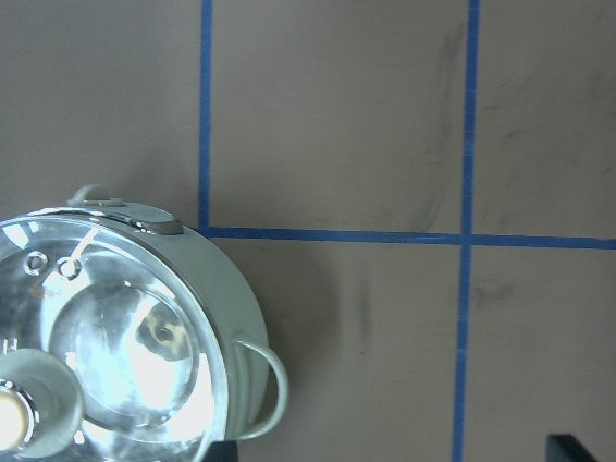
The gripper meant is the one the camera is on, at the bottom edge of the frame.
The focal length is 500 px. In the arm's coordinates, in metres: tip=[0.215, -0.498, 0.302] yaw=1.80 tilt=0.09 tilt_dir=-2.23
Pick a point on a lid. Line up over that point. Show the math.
Lid: at (114, 386)
Going straight down, the gripper lands at: (385, 317)
Offset right in the picture ≈ -0.225 m
Offset up in the picture ≈ -0.048 m
Picture right, in the arm's axes = (cos(yaw), sin(yaw)) = (cos(1.80), sin(1.80)) = (-0.227, 0.974)
Picture up, in the arm's axes = (-sin(yaw), cos(yaw)) = (-0.974, -0.227)
Move = offset right × picture right + offset up × picture up = -0.225 × (-0.227, 0.974) + (-0.048) × (-0.974, -0.227) = (0.098, -0.208) m
Goal = tip + move = (0.215, -0.498) + (0.098, -0.208) = (0.313, -0.706) m
Length of the move = √(0.098² + (-0.208)²) = 0.230 m
Lined up to begin with (within 0.02 m)? 0.230 ≥ 0.02, so no
